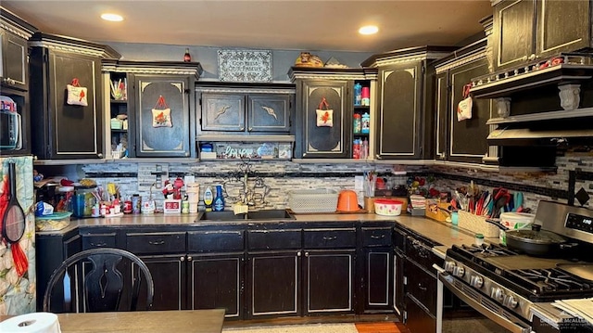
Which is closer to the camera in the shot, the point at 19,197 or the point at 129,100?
the point at 19,197

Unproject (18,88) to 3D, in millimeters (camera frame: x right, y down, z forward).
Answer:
(-1770, -495, 2402)

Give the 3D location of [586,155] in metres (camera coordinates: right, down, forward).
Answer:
(1.61, -0.06, 2.10)

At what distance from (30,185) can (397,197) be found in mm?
3024

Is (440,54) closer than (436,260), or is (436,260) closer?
(436,260)

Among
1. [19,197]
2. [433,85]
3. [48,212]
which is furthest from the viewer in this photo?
[433,85]

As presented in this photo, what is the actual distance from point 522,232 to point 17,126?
3103 mm

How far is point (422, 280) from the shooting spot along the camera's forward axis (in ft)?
8.75

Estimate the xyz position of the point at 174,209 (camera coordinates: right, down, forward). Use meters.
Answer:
(-1.13, 0.39, 3.49)

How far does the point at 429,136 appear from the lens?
3262 mm

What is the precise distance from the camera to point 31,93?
109 inches

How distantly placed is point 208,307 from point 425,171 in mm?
2438

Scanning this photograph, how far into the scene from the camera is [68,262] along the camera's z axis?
5.79 feet

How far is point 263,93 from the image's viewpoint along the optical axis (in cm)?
348

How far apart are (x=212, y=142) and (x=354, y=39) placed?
161 cm

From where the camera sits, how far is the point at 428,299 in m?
2.55

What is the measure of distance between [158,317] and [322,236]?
1.83 metres

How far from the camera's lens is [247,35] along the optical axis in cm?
326

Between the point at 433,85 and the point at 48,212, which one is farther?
the point at 433,85

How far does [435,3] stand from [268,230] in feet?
6.92

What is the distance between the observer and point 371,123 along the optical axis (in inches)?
139

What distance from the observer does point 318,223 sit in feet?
10.5

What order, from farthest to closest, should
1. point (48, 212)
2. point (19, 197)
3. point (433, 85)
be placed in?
point (433, 85) > point (48, 212) > point (19, 197)
